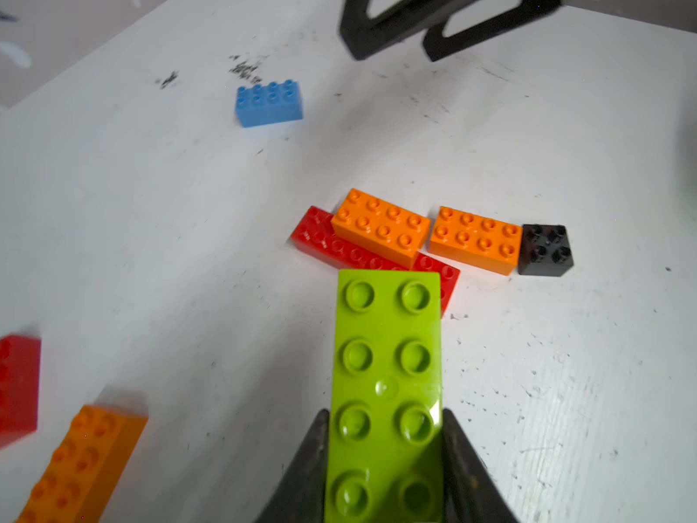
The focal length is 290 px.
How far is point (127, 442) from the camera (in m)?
0.182
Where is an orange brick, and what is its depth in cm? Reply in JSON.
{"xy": [80, 466], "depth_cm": 16.6}
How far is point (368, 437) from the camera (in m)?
0.078
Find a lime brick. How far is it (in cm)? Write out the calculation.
Position in the image: (386, 363)
Opposite edges: (332, 396), (442, 396)
Size in the image = 442 - 332 = 110 px
Actual size ≈ 3.1 cm
Depth = focal length * actual size / size in the image = 290 * 3.1 / 110 = 8.2 cm
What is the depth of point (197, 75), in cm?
35.2
